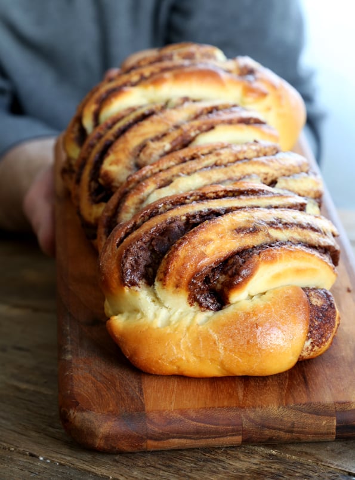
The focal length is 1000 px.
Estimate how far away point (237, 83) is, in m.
0.687
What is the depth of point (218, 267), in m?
0.535
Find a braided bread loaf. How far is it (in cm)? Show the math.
Position in the image: (203, 215)
Edges: (148, 50), (256, 372)
Span in pixels = √((256 − 148)² + (372 − 50)²) = 340 px
Physical span ≈ 19.0 cm
Depth = focal length × physical span / span in pixels = 1000 × 19.0 / 340 = 55.9 cm
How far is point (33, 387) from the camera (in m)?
0.597
